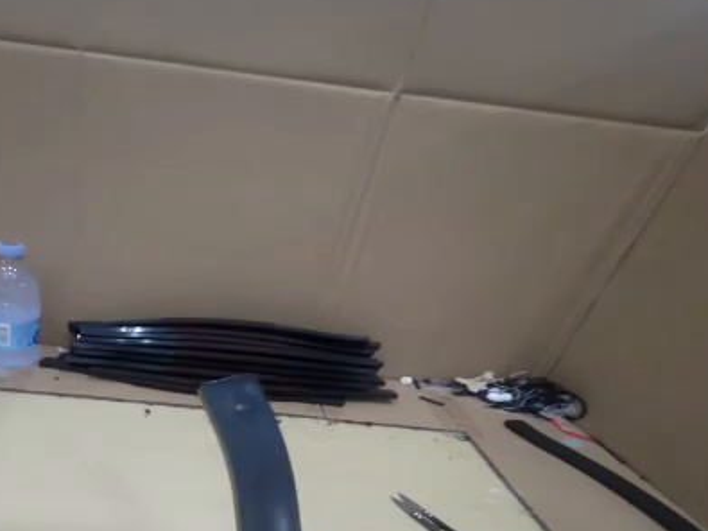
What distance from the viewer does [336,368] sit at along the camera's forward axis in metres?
0.751

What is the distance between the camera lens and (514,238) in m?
0.839

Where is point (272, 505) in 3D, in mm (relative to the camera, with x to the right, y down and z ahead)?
(-27, 119, 197)

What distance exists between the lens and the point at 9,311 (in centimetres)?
62.4

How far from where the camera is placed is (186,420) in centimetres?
56.8

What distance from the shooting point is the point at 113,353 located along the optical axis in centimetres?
66.6

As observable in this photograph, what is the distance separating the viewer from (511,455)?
0.661m

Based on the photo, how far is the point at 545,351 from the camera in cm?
90.2

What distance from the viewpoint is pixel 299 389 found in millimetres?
714

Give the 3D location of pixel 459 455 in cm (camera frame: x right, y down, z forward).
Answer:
(12.6, 27.7, 63.6)

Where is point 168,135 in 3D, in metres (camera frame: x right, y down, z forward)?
(-0.210, -0.188, 0.703)

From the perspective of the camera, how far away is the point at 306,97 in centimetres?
72.9

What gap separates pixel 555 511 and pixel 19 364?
63.8 cm
